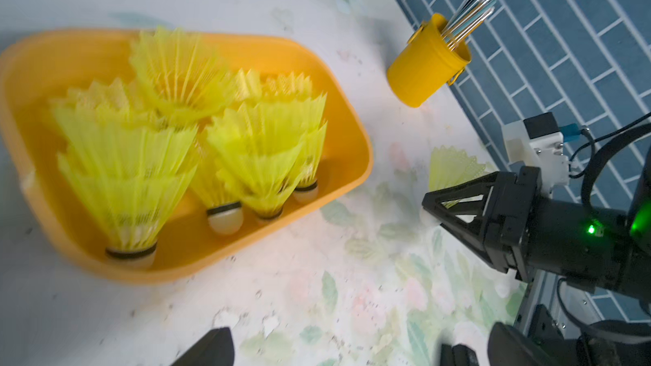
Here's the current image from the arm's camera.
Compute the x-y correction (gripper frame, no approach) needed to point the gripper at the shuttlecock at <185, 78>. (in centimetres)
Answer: Left 13.5 centimetres and up 5.4 centimetres
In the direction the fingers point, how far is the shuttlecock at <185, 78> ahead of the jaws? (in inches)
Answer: Roughly 6.2 inches
